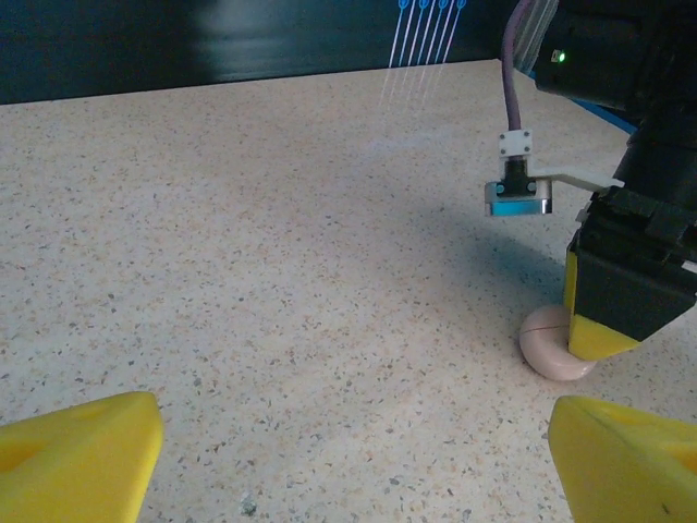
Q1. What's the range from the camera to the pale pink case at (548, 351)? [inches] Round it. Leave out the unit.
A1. 11

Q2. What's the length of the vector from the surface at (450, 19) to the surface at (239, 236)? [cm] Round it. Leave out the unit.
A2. 51

